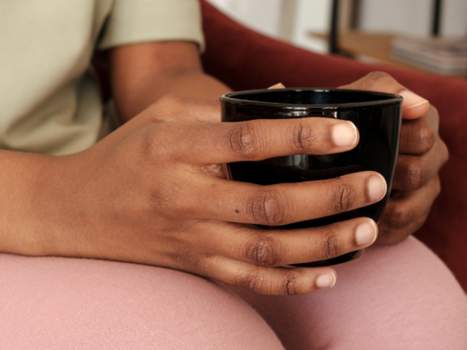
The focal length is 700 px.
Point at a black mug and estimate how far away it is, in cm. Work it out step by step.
Pixel: (324, 166)
Edges: (222, 121), (396, 160)
Span in the image = sqrt((396 - 222)**2 + (160 - 121)**2) = 178 px
Real span ~ 9.2 cm
Depth = focal length * real span / span in the image = 700 * 9.2 / 178 = 36.2 cm
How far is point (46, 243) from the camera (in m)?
0.43
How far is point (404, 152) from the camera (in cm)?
45.8
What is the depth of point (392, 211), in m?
0.45
